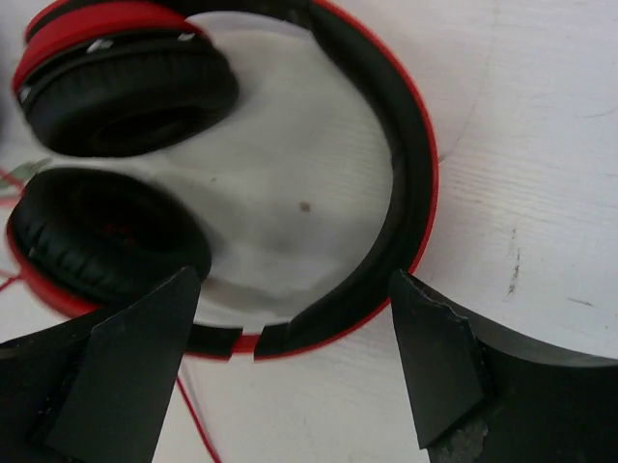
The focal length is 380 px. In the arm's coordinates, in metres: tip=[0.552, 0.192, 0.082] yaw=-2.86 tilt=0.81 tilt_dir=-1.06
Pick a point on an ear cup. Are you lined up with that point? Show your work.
Ear cup: at (99, 231)
Going straight down, the gripper lands at: (322, 257)
Error right in the image ≈ -0.086 m
Error up in the image ≈ 0.016 m
Image right, in the arm's axes = (cos(yaw), sin(yaw)) = (cos(-2.86), sin(-2.86)) = (-0.961, -0.278)
Image up, in the arm's axes = (-sin(yaw), cos(yaw)) = (0.278, -0.961)
Move = error right × image right + error up × image up = -0.086 × (-0.961, -0.278) + 0.016 × (0.278, -0.961) = (0.087, 0.009) m
New position = tip + move = (0.552, 0.192) + (0.087, 0.009) = (0.639, 0.201) m
Distance to move = √(0.087² + 0.009²) = 0.087 m
Lined up (within 0.02 m)? 0.087 ≥ 0.02, so no
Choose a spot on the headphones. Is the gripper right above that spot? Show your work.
Headphones: at (119, 79)
Going straight down, the gripper lands at: (322, 257)
Error right in the image ≈ -0.058 m
Error up in the image ≈ 0.073 m
Image right, in the arm's axes = (cos(yaw), sin(yaw)) = (cos(-2.86), sin(-2.86)) = (-0.961, -0.278)
Image up, in the arm's axes = (-sin(yaw), cos(yaw)) = (0.278, -0.961)
Move = error right × image right + error up × image up = -0.058 × (-0.961, -0.278) + 0.073 × (0.278, -0.961) = (0.076, -0.054) m
New position = tip + move = (0.552, 0.192) + (0.076, -0.054) = (0.628, 0.138) m
Distance to move = √(0.076² + (-0.054)²) = 0.093 m
Lined up (within 0.02 m)? 0.093 ≥ 0.02, so no
